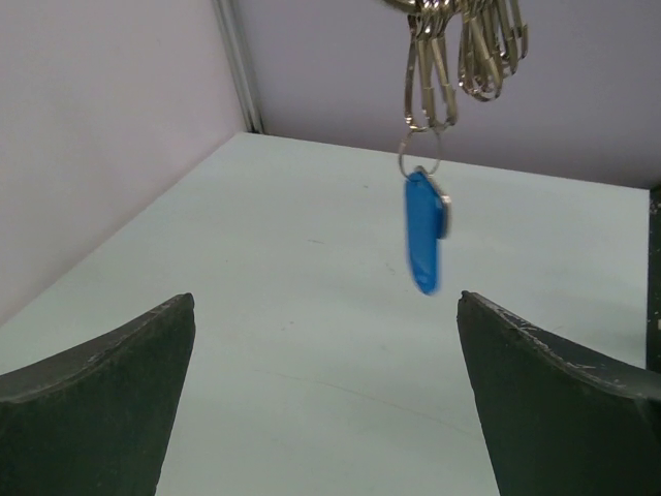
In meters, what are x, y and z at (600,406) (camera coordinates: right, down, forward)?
(0.043, 0.025, 0.071)

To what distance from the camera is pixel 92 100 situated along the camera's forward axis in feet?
2.029

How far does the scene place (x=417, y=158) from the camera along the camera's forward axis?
0.740 m

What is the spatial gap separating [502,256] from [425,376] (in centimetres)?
19.6

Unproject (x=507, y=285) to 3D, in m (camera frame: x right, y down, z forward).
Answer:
(0.204, 0.043, 0.509)

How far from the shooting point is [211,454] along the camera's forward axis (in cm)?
40.5

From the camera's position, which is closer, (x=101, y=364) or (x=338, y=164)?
(x=101, y=364)

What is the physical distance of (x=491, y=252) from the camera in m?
0.552

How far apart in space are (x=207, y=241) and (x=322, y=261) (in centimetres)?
18.1

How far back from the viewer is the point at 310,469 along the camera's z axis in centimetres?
38.5

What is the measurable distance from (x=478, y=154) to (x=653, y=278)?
13.14 inches

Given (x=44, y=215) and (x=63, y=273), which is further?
(x=63, y=273)

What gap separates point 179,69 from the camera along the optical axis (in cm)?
73.7

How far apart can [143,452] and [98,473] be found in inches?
0.83

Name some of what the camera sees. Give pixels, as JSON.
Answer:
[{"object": "blue-capped key", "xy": [423, 233]}]

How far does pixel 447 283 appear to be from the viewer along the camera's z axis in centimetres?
52.2

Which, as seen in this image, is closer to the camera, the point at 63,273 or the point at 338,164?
the point at 63,273

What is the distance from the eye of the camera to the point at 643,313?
45.9 centimetres
